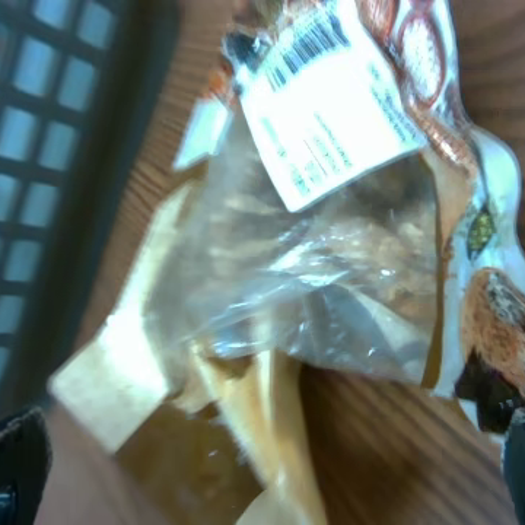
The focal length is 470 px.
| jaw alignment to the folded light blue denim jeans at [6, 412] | No folded light blue denim jeans in view |
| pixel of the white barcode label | [321, 95] |
